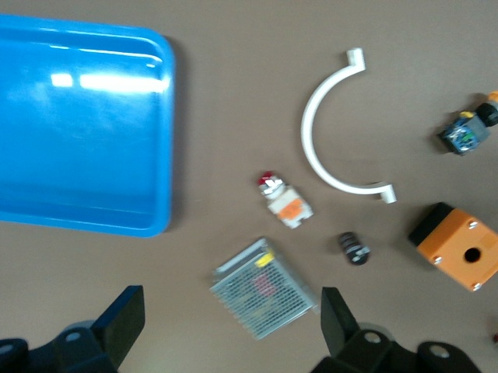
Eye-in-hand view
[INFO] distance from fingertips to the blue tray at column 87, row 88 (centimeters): 36.4
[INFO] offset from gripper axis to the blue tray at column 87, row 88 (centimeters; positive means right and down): -20.5, -17.4
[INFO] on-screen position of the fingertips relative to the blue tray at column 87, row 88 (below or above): below
